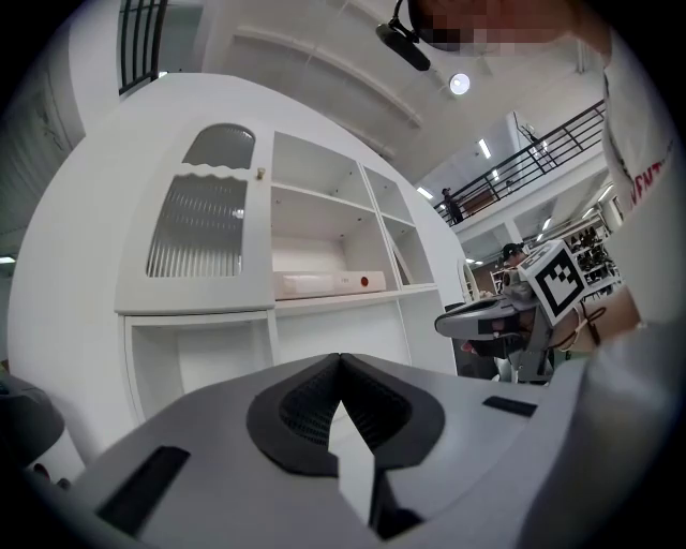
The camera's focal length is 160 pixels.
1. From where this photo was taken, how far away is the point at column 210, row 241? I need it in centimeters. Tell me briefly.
24.9 cm from the camera.
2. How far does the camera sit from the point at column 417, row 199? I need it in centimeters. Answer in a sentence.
That's 161.8 cm.
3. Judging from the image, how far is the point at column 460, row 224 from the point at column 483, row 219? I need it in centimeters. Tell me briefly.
Looks like 57.2 cm.
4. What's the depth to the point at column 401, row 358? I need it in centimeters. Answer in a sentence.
The camera is 72.9 cm from the point at column 401, row 358.
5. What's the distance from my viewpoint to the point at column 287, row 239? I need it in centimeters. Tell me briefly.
Estimated at 59.8 cm.
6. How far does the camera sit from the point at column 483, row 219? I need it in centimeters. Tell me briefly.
Depth: 291.8 cm.
